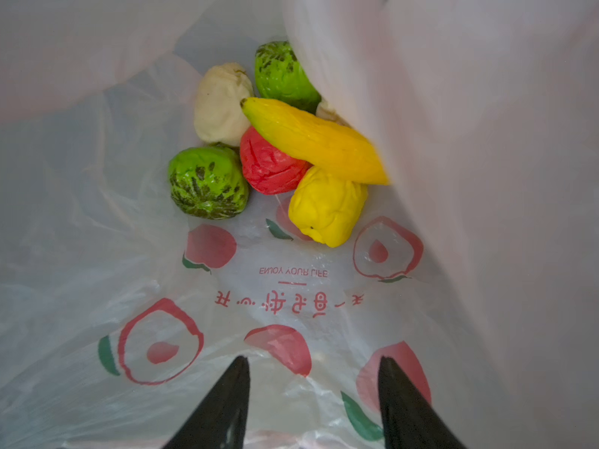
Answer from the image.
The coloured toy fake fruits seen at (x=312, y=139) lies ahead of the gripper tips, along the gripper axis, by 117 mm.
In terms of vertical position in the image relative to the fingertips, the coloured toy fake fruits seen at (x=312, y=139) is further up.
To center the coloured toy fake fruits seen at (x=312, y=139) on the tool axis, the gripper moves 1 mm right and 58 mm up.
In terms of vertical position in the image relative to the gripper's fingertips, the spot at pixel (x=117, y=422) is further down.
